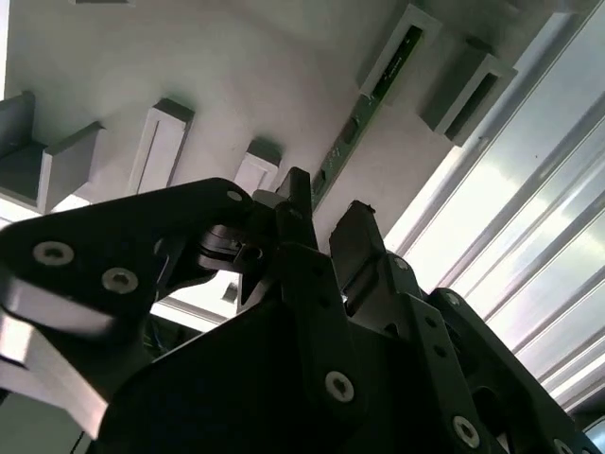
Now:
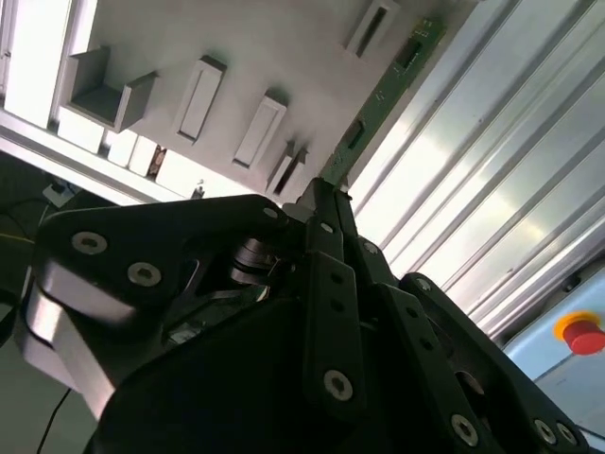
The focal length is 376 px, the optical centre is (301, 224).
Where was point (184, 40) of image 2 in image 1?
[132, 79]
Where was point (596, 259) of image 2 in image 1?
out of view
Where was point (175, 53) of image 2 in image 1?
[122, 97]
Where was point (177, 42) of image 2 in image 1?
[122, 82]
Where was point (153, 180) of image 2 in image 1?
hidden
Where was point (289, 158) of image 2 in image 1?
hidden
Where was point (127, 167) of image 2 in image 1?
hidden
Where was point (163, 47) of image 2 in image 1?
[104, 90]
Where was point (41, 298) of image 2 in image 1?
on the gripper
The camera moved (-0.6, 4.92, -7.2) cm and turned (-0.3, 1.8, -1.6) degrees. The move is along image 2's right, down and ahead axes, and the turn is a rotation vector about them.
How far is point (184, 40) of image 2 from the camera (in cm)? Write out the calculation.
Same point in image 1: (132, 79)
Lens distortion: small
Without the rotation = (132, 79) rotated by (0.3, -1.8, 1.6) degrees = (121, 70)
Shift in x = 121 - 184 = -63 px
Pixels from centre = 121 - 301 = -180 px
Depth = (focal length * move right - pixels from centre * move ahead) / shift = (376 * (-0.6) - (-180) * (-7.2)) / (-63) = (-225.6 - 1296) / (-63) = -1521.6 / (-63) = 24.2 cm
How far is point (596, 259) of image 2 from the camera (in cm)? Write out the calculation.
Same point in image 1: out of view, so can't triangulate
Estimated depth ~ 31.7 cm
